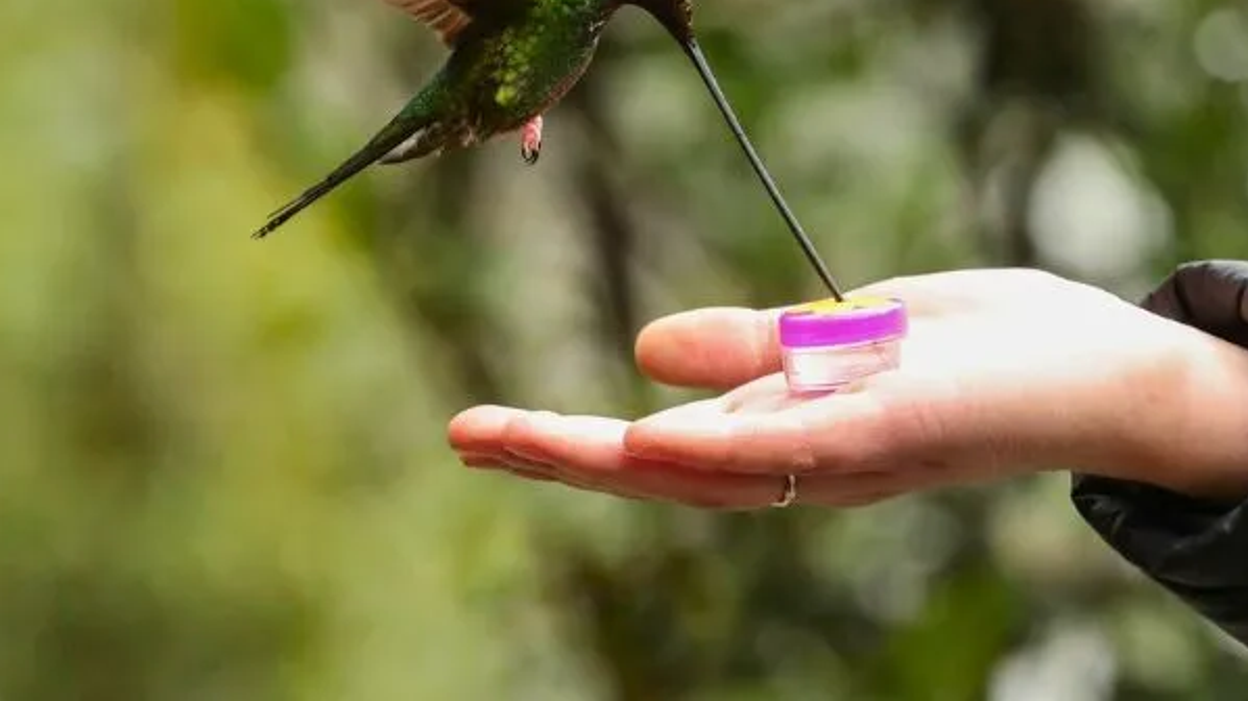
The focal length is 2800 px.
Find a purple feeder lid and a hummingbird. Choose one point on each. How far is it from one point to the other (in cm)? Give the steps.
Purple feeder lid: pixel (842, 322), depth: about 69.1 cm
Hummingbird: pixel (493, 15), depth: about 66.4 cm
Difference across the image: about 11.2 cm
Depth difference = 69.1 - 66.4 = 2.7 cm
Straight-line distance = sqrt(difference across the image^2 + depth difference^2) = sqrt(11.2^2 + 2.7^2) = 11.5 cm
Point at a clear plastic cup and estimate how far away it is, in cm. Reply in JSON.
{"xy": [840, 343], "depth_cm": 69.5}
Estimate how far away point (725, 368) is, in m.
0.798
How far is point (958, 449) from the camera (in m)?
0.716
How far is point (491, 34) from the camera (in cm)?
66.5
